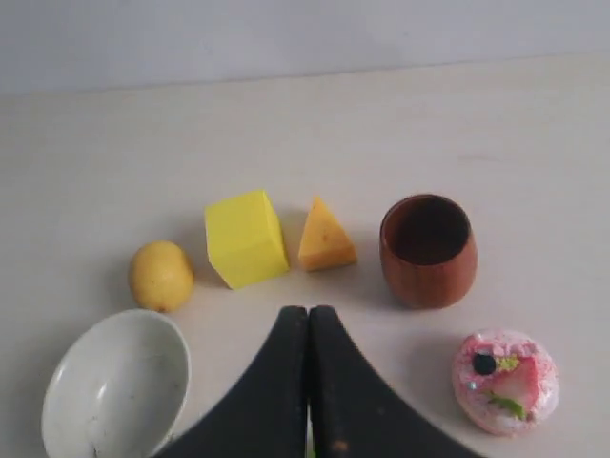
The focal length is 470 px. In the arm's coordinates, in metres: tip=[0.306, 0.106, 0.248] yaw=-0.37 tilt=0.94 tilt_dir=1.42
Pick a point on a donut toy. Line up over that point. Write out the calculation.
Donut toy: at (505, 379)
Where the gripper would land: (403, 449)
Error right in the image ≈ 0.074 m
Error up in the image ≈ 0.036 m
Image right, in the arm's axes = (cos(yaw), sin(yaw)) = (cos(-0.37), sin(-0.37)) = (0.932, -0.362)
Image up, in the arm's axes = (-sin(yaw), cos(yaw)) = (0.362, 0.932)
Move = error right · image right + error up · image up = 0.074 · (0.932, -0.362) + 0.036 · (0.362, 0.932) = (0.082, 0.007) m
Target = tip + move = (0.306, 0.106) + (0.082, 0.007) = (0.388, 0.113) m
Distance to move = √(0.082² + 0.007²) = 0.082 m
Lined up before the move (within 0.02 m)? 0.082 ≥ 0.02, so no
